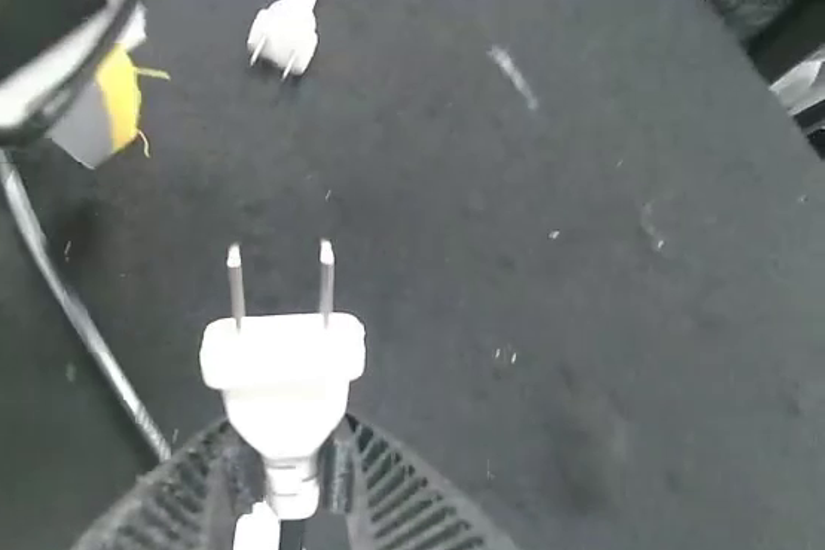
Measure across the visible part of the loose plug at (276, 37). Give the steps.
Real size ≈ 2.6 cm
Edges: (247, 37), (317, 37)
Size in the image = 317 - 247 = 70 px
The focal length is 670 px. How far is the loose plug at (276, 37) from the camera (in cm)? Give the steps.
Depth = focal length × real size / size in the image = 670 × 2.6 / 70 = 24.9 cm
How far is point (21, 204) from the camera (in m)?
0.207
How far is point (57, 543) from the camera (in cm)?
18.0
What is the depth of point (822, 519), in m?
0.277
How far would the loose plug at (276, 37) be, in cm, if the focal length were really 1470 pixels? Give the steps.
Depth = focal length × real size / size in the image = 1470 × 2.6 / 70 = 54.6 cm
